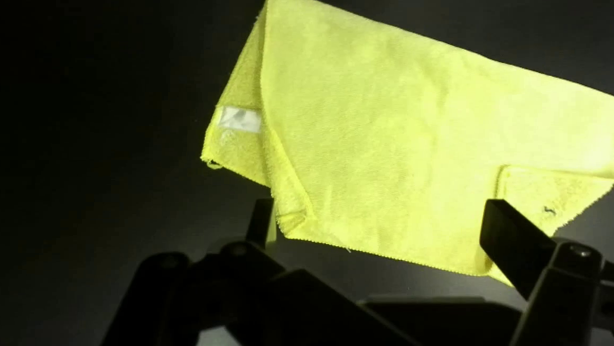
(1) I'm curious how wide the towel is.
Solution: 18.8 cm
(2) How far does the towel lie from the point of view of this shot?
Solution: 33.4 cm
